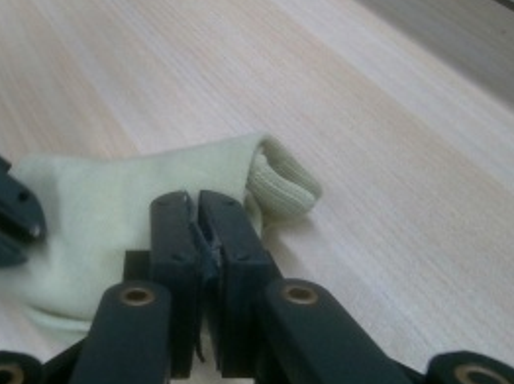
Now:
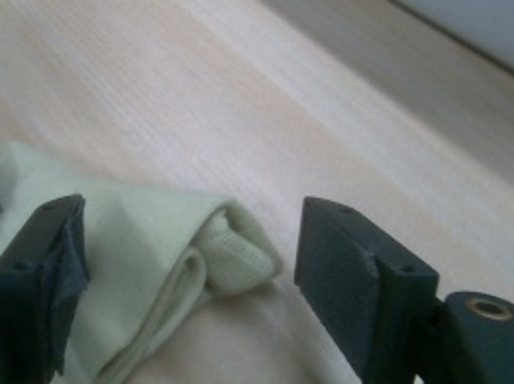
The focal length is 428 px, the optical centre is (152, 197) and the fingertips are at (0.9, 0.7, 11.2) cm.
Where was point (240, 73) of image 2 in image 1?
[327, 63]
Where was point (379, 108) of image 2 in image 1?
[475, 101]
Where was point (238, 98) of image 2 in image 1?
[325, 87]
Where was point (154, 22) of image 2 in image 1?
[238, 12]
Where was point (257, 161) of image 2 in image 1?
[348, 150]
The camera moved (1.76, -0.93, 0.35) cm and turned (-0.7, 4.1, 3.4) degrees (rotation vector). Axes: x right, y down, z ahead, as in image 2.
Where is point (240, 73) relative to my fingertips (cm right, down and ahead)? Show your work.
Same point in image 1: (327, 63)
Lens distortion: small
With the camera's turn undone = (327, 63) rotated by (0.7, -4.1, -3.4) degrees = (285, 52)
Shift in x = 285 − 240 = 45 px
Pixels from centre = 285 − 152 = 133 px
Depth = (focal length × move right − pixels from centre × move ahead) ÷ shift = (428 × 1.76 − 133 × 0.35) ÷ 45 = (753.28 − 46.55) ÷ 45 = 706.73 ÷ 45 = 15.7 cm
Right of the camera = (x − centre x) × depth ÷ focal length = (240 − 152) × 15.7 ÷ 428 = 3.2 cm
Down from the camera = (y − centre y) × depth ÷ focal length = (73 − 197) × 15.7 ÷ 428 = -4.5 cm
Offset = (right, down, depth) − fingertips = (3.2, -4.5, 15.7) − (0.9, 0.7, 11.2) = (2.3, -5.2, 4.5) cm
Would the fingertips close on that exact spot? no
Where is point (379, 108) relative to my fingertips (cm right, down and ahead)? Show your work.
Same point in image 1: (475, 101)
Lens distortion: small
With the camera's turn undone = (475, 101) rotated by (0.7, -4.1, -3.4) degrees = (424, 83)
Shift in x = 424 − 379 = 45 px
Pixels from centre = 424 − 152 = 272 px
Depth = (focal length × move right − pixels from centre × move ahead) ÷ shift = (428 × 1.76 − 272 × 0.35) ÷ 45 = (753.28 − 95.2) ÷ 45 = 658.08 ÷ 45 = 14.6 cm
Right of the camera = (x − centre x) × depth ÷ focal length = (379 − 152) × 14.6 ÷ 428 = 7.7 cm
Down from the camera = (y − centre y) × depth ÷ focal length = (108 − 197) × 14.6 ÷ 428 = -3.0 cm
Offset = (right, down, depth) − fingertips = (7.7, -3.0, 14.6) − (0.9, 0.7, 11.2) = (6.8, -3.7, 3.4) cm
Would the fingertips close on that exact spot? no
